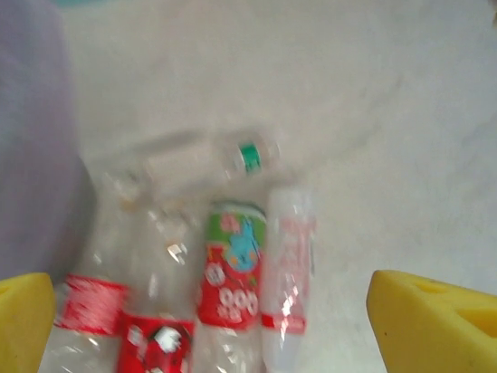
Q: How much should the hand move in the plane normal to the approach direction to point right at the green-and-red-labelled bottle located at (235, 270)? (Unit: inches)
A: Right: 1.1 in and down: 6.9 in.
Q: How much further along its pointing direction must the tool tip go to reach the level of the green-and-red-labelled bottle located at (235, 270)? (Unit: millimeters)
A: Approx. 191 mm.
